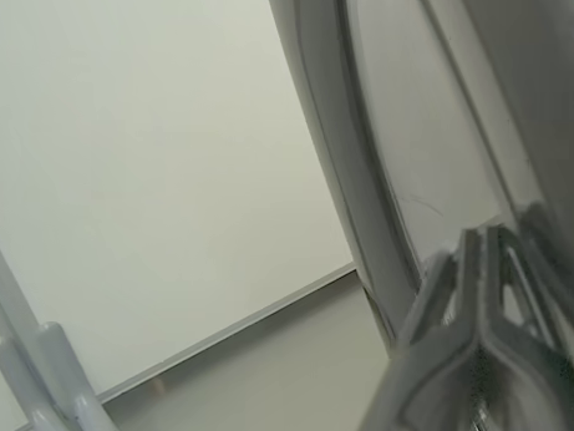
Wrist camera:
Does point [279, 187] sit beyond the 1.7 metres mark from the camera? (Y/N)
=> N
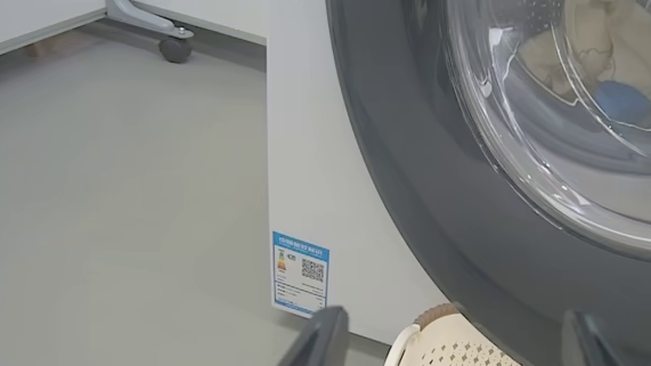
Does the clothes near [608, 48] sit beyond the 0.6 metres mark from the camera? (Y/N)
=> N
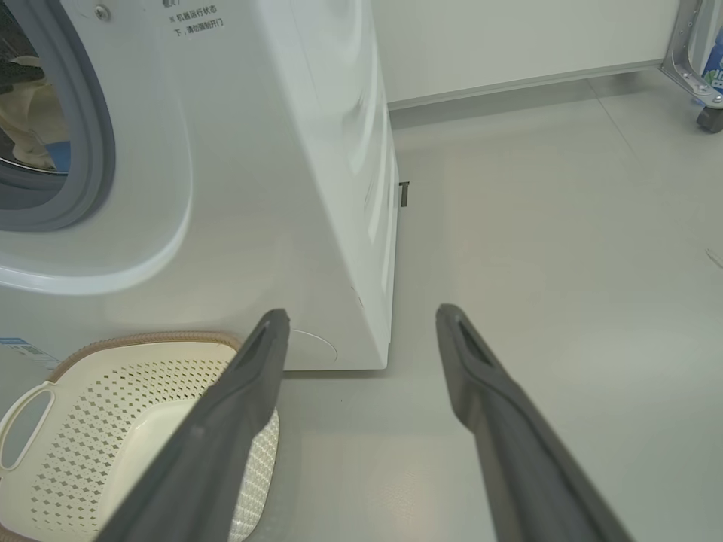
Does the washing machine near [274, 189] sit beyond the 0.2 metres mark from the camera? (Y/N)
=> Y
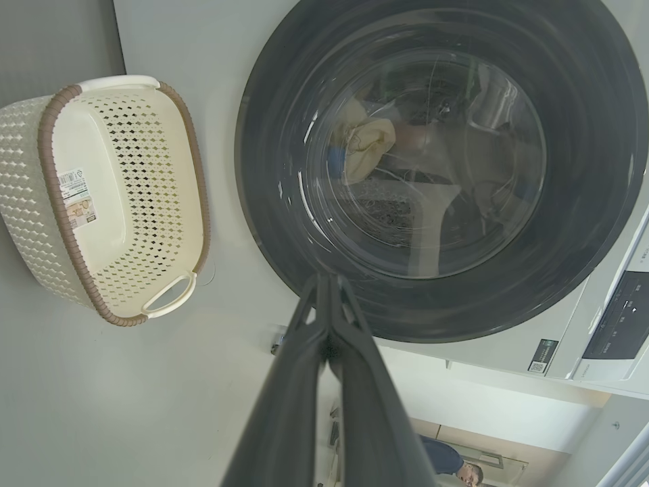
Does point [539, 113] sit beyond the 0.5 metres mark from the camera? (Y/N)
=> N
